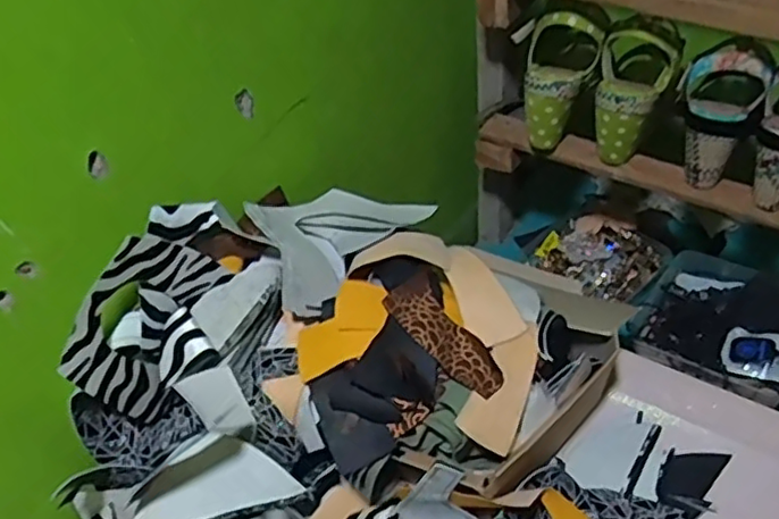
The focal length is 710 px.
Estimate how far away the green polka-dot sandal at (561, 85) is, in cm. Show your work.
Endpoints: (575, 8), (539, 153)
True span ≈ 16.4 cm
Apparent span = √((575 − 539)² + (153 − 8)²) = 149 px
Distance from the camera = focal length × true span / apparent span = 710 × 16.4 / 149 = 78.1 cm
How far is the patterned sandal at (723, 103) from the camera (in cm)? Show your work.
Endpoints: (739, 37), (699, 189)
True span ≈ 16.2 cm
Apparent span = √((739 − 699)² + (189 − 37)²) = 157 px
Distance from the camera = focal length × true span / apparent span = 710 × 16.2 / 157 = 73.3 cm
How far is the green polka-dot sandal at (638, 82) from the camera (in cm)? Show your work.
Endpoints: (643, 16), (619, 166)
True span ≈ 16.2 cm
Apparent span = √((643 − 619)² + (166 − 16)²) = 152 px
Distance from the camera = focal length × true span / apparent span = 710 × 16.2 / 152 = 75.7 cm
